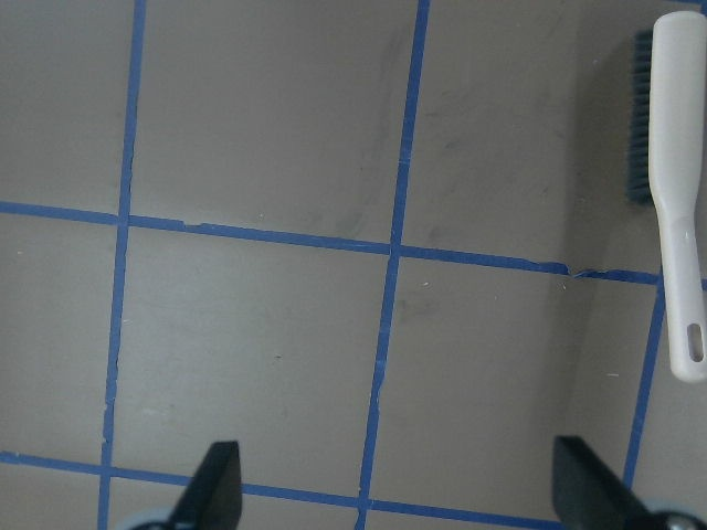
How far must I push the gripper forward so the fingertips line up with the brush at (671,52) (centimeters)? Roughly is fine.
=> That'd be 24 cm.
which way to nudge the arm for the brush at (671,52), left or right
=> Pretty sure it's right.
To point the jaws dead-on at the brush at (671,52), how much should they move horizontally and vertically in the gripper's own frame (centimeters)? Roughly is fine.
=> It's 22 cm to the right and 20 cm up.
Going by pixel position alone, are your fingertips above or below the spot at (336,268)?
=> The fingertips appear below the spot at (336,268) in the picture.
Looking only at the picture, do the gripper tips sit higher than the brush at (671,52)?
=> No.
